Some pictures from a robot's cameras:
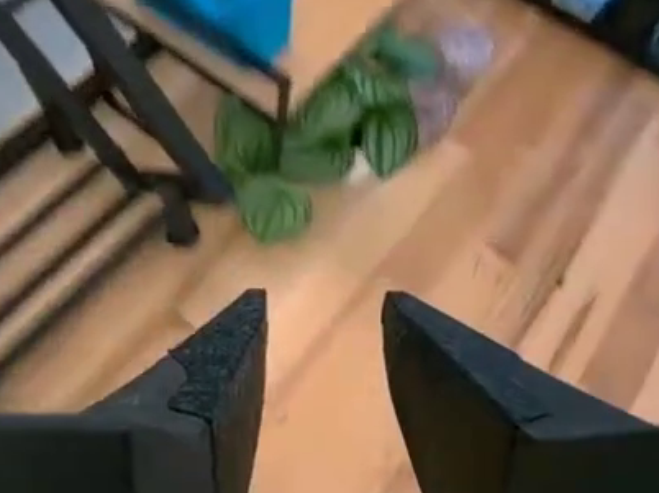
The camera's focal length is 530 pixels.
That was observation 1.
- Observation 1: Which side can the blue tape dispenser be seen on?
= left
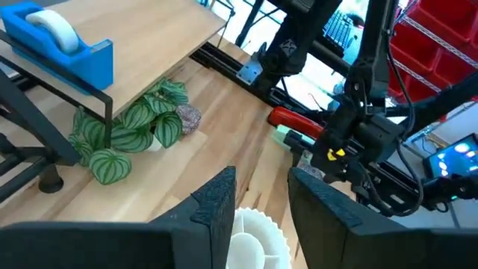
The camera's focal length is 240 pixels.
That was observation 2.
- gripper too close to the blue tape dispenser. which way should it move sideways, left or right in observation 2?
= right
